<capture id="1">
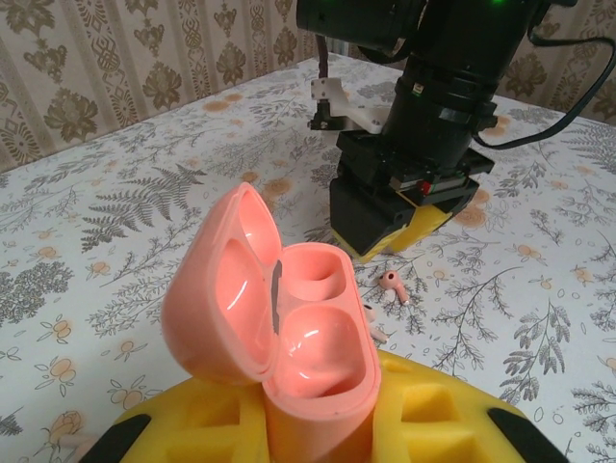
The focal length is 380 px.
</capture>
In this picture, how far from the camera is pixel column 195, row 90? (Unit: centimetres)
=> Around 63.4 cm.
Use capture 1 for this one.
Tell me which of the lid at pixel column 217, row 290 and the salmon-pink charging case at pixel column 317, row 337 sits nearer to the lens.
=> The lid.
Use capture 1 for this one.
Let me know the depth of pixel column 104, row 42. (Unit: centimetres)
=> Around 49.5 cm.
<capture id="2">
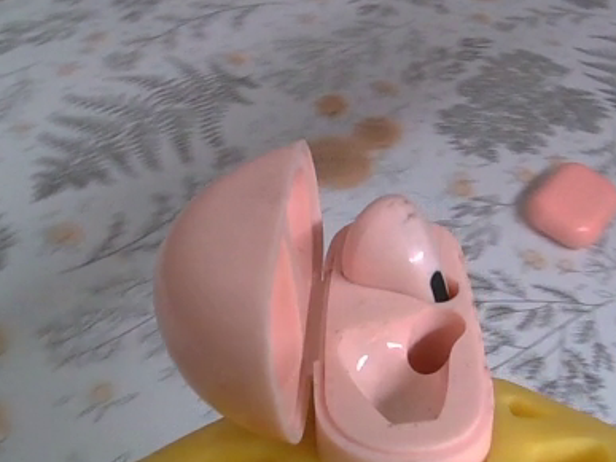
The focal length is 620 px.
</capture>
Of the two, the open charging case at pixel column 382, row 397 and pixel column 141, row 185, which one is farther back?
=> Pixel column 141, row 185.
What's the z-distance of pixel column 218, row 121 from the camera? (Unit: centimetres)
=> Around 39.6 cm.
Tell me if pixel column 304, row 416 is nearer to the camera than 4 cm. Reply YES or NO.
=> NO.
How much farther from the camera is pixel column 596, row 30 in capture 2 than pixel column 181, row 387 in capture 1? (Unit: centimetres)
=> 44.2 cm.
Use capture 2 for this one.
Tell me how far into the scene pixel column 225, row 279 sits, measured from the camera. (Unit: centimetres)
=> Around 6.4 cm.
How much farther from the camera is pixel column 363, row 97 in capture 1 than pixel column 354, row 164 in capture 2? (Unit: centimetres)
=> 23.6 cm.
